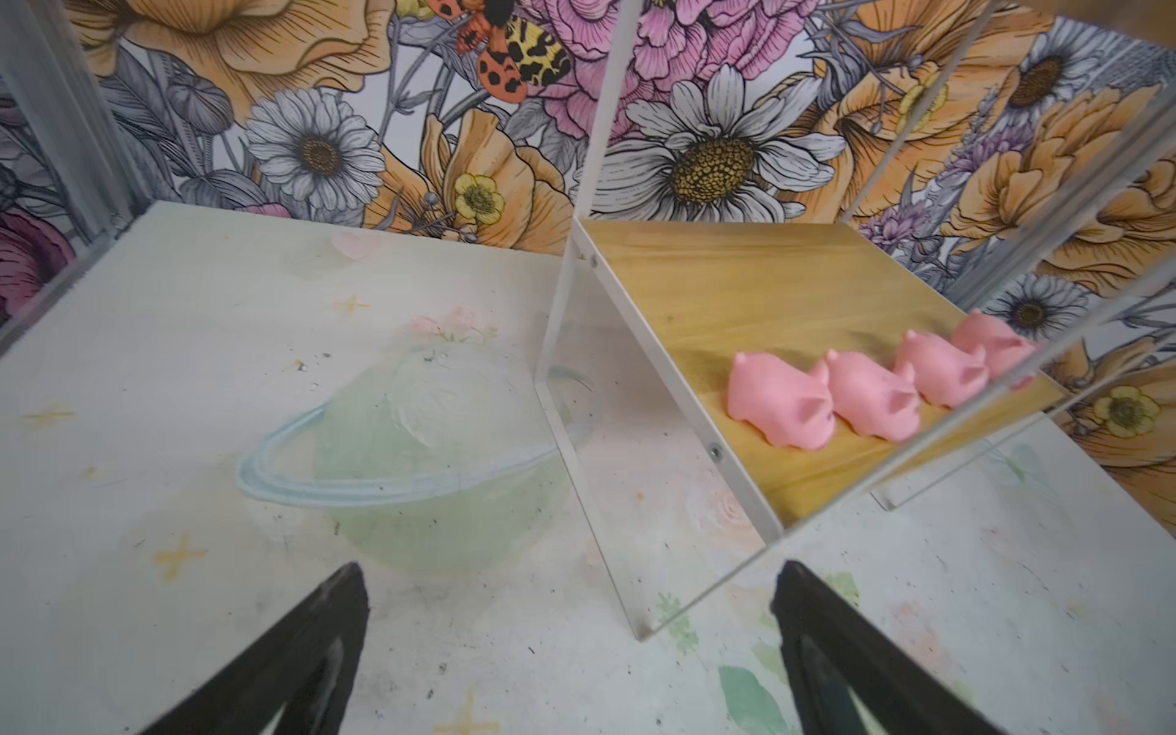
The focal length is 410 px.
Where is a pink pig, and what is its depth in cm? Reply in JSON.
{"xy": [781, 399], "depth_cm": 16.8}
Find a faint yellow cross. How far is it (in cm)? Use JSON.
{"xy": [169, 560], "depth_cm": 23.2}
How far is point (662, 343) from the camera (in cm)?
20.5
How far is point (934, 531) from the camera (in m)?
0.39
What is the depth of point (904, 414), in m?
0.18
